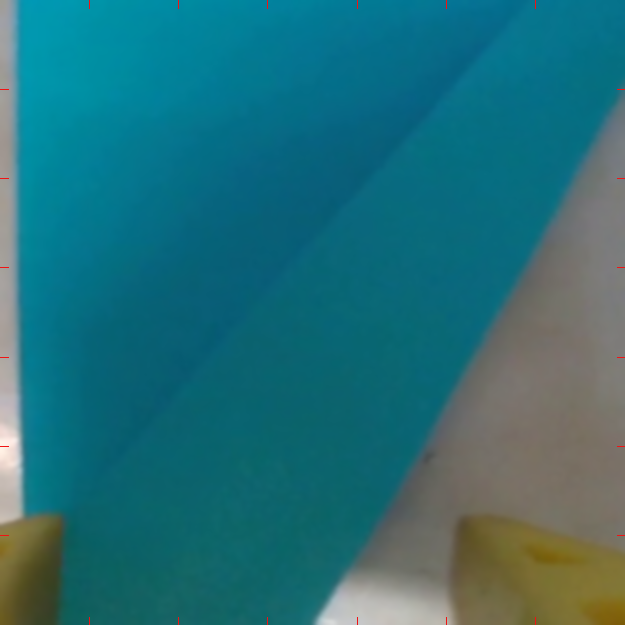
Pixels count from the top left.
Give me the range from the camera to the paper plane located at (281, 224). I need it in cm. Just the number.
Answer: 10.0
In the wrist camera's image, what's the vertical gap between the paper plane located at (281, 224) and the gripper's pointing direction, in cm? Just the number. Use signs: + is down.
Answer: -3.4
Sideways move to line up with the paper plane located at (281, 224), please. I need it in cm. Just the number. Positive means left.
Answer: -0.2
